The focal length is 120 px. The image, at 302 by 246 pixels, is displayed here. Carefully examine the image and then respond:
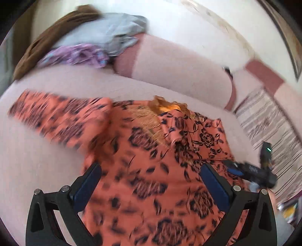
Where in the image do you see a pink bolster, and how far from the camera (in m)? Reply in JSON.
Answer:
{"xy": [179, 70], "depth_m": 0.502}

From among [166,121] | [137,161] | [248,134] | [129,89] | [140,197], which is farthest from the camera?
[248,134]

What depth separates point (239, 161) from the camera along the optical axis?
36.0cm

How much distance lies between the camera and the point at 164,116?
0.330m

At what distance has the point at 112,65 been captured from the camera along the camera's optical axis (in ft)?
1.594

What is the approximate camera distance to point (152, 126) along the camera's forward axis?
1.020 ft

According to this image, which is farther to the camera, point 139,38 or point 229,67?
point 229,67

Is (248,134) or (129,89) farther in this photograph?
(248,134)

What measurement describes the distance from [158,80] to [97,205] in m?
0.521

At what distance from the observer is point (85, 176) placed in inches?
3.08

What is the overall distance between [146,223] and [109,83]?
0.431m

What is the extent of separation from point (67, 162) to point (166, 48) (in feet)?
1.889

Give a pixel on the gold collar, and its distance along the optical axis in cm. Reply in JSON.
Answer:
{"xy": [166, 106], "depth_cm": 38.5}

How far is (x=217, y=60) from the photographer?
2.141 ft

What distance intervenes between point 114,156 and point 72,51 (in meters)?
0.469

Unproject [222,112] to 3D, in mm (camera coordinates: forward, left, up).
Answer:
(596, -437, 93)

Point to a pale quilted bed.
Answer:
(37, 151)

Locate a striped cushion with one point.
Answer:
(268, 129)

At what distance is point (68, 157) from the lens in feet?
0.604

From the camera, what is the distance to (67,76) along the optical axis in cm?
32.9

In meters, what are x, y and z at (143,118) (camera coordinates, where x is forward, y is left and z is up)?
(0.319, 0.019, 0.027)
